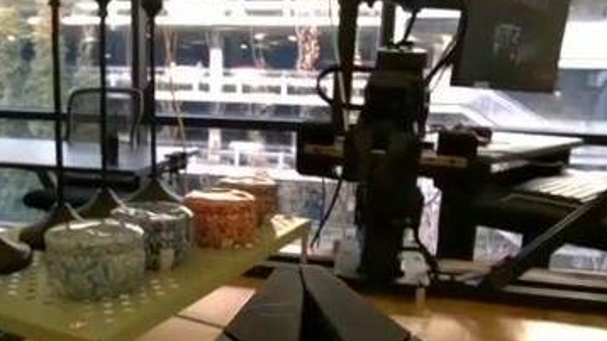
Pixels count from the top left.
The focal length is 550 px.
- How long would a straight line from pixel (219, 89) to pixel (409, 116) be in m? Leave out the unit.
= 2.93
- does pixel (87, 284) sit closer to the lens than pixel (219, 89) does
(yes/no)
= Yes.
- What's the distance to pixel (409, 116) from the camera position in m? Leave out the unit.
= 0.61
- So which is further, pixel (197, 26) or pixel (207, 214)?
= pixel (197, 26)
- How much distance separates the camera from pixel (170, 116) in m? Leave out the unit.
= 3.48
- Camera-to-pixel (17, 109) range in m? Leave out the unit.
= 3.54
